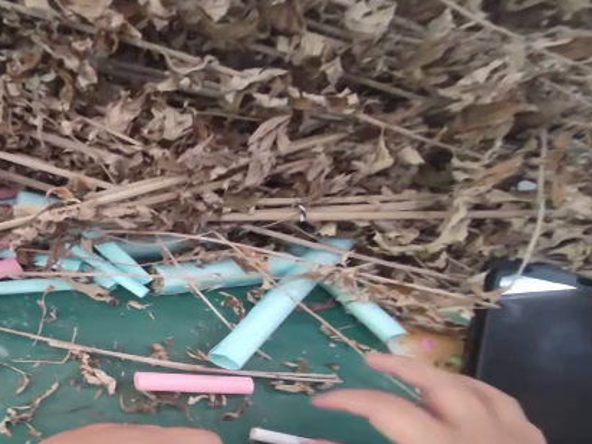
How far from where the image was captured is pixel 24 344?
0.241 metres

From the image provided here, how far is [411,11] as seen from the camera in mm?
341

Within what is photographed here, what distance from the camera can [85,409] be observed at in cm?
22.1

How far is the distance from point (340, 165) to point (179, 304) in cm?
15.5

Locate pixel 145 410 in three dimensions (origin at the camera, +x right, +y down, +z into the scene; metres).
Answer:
(-0.074, 0.139, 0.235)

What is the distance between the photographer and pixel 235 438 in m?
0.247

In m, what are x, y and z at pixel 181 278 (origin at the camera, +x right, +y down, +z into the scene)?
(-0.069, 0.045, 0.311)

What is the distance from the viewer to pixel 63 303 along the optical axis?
0.928 feet

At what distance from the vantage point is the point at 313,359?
0.324 m

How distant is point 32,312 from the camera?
262mm

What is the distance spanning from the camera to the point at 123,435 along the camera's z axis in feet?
0.534

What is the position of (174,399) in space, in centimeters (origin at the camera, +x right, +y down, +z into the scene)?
(-5.9, 13.3, 24.9)

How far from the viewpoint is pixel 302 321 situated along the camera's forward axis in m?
0.350
